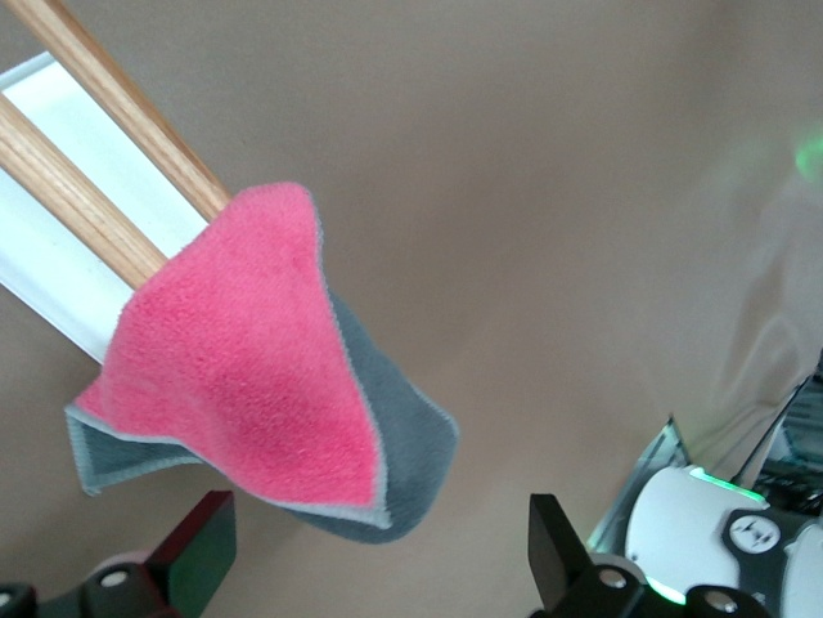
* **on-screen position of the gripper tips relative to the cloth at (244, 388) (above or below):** below
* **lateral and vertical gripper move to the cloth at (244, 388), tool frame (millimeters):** 47 left, then 37 up
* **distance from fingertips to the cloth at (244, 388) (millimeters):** 60
